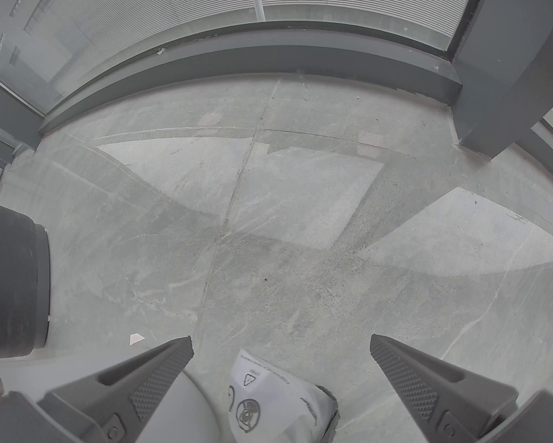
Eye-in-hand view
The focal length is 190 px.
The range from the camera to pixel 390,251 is 7.1 in.
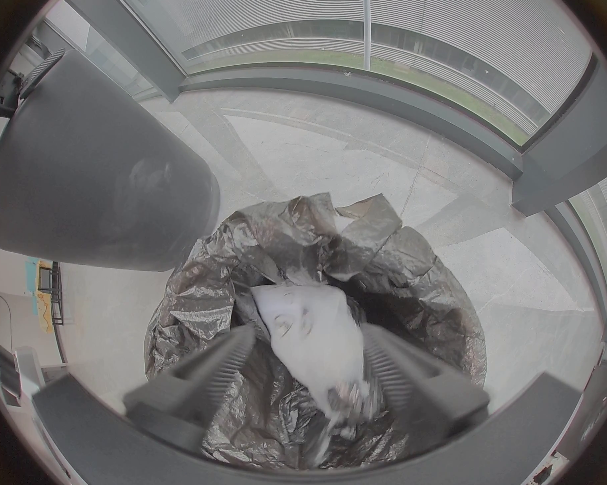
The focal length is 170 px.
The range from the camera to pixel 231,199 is 13.6 in.
